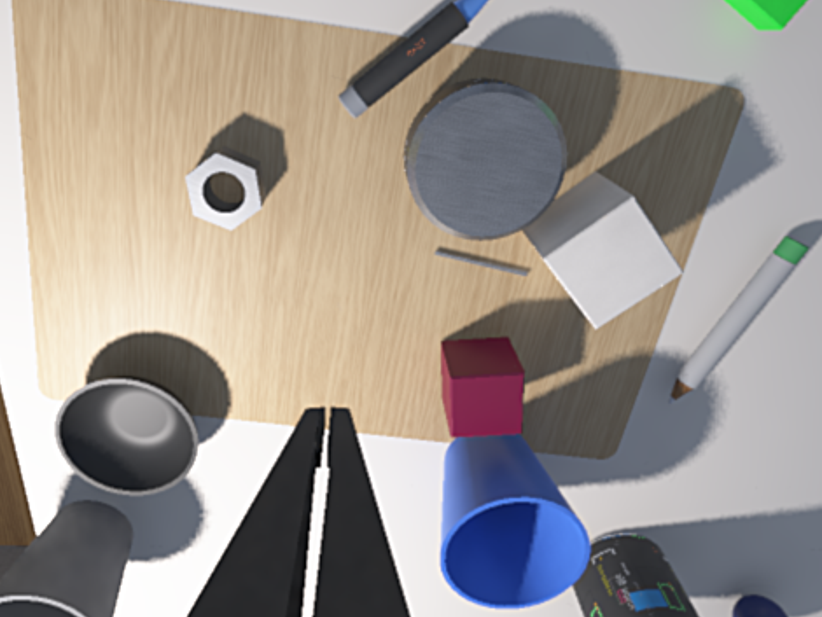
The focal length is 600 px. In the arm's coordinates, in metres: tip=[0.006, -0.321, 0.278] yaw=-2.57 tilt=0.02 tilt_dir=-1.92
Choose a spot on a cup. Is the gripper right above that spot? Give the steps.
Cup: pixel (506, 537)
Where the gripper would land: (345, 182)
Error right in the picture ≈ 0.105 m
Error up in the picture ≈ -0.239 m
Picture right, in the arm's axes = (cos(yaw), sin(yaw)) = (cos(-2.57), sin(-2.57)) = (-0.841, -0.541)
Picture up, in the arm's axes = (-sin(yaw), cos(yaw)) = (0.541, -0.841)
Move = error right × picture right + error up × picture up = 0.105 × (-0.841, -0.541) + (-0.239) × (0.541, -0.841) = (-0.218, 0.144) m
Target = tip + move = (0.006, -0.321) + (-0.218, 0.144) = (-0.212, -0.177) m
Distance to move = √((-0.218)² + 0.144²) = 0.261 m
Lined up (within 0.02 m)? 0.261 ≥ 0.02, so no
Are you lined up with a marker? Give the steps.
Marker: pixel (415, 49)
Where the gripper would land: (345, 182)
Error right in the picture ≈ 0.037 m
Error up in the picture ≈ 0.075 m
Picture right, in the arm's axes = (cos(yaw), sin(yaw)) = (cos(-2.57), sin(-2.57)) = (-0.841, -0.541)
Picture up, in the arm's axes = (-sin(yaw), cos(yaw)) = (0.541, -0.841)
Move = error right × picture right + error up × picture up = 0.037 × (-0.841, -0.541) + 0.075 × (0.541, -0.841) = (0.009, -0.083) m
Target = tip + move = (0.006, -0.321) + (0.009, -0.083) = (0.015, -0.404) m
Distance to move = √(0.009² + (-0.083)²) = 0.083 m
Lined up (within 0.02 m)? 0.083 ≥ 0.02, so no
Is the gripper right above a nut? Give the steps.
Nut: pixel (219, 207)
Where the gripper would land: (345, 182)
Error right in the picture ≈ -0.073 m
Error up in the picture ≈ -0.011 m
Picture right, in the arm's axes = (cos(yaw), sin(yaw)) = (cos(-2.57), sin(-2.57)) = (-0.841, -0.541)
Picture up, in the arm's axes = (-sin(yaw), cos(yaw)) = (0.541, -0.841)
Move = error right × picture right + error up × picture up = -0.073 × (-0.841, -0.541) + (-0.011) × (0.541, -0.841) = (0.055, 0.049) m
Target = tip + move = (0.006, -0.321) + (0.055, 0.049) = (0.061, -0.272) m
Distance to move = √(0.055² + 0.049²) = 0.074 m
Lined up (within 0.02 m)? 0.074 ≥ 0.02, so no
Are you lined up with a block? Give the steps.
Block: pixel (602, 249)
Where the gripper would land: (345, 182)
Error right in the picture ≈ 0.134 m
Error up in the picture ≈ -0.022 m
Picture right, in the arm's axes = (cos(yaw), sin(yaw)) = (cos(-2.57), sin(-2.57)) = (-0.841, -0.541)
Picture up, in the arm's axes = (-sin(yaw), cos(yaw)) = (0.541, -0.841)
Move = error right × picture right + error up × picture up = 0.134 × (-0.841, -0.541) + (-0.022) × (0.541, -0.841) = (-0.125, -0.054) m
Target = tip + move = (0.006, -0.321) + (-0.125, -0.054) = (-0.119, -0.375) m
Distance to move = √((-0.125)² + (-0.054)²) = 0.136 m
Lined up (within 0.02 m)? 0.136 ≥ 0.02, so no
